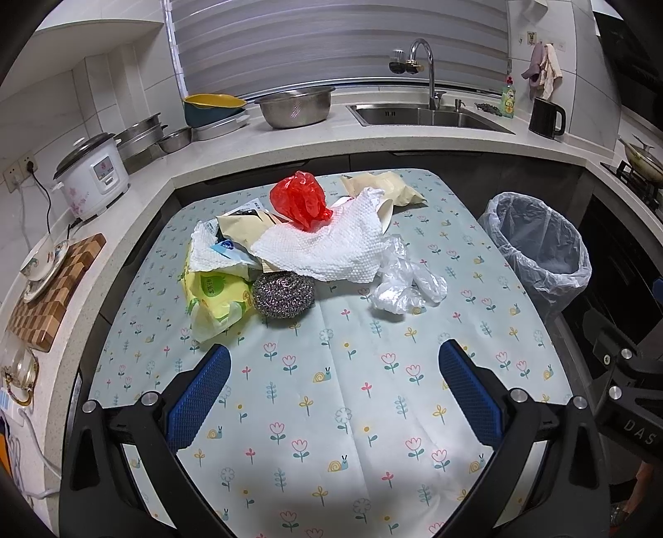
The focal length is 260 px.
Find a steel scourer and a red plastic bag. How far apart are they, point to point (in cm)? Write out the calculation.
Steel scourer: at (284, 290), depth ≈ 28.9 cm
Red plastic bag: at (301, 200), depth ≈ 32.4 cm
Gap across the image ≈ 11.6 cm
Depth gap = 32.4 − 28.9 = 3.5 cm
Straight-line distance = √(gap across the image² + depth gap²) = √(11.6² + 3.5²) = 12.1 cm
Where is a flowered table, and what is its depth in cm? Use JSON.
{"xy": [331, 414], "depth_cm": 22.1}
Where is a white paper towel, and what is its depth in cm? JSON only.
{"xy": [327, 244], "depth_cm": 32.3}
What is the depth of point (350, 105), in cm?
94.3
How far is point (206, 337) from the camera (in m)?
0.262
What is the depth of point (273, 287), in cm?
29.1
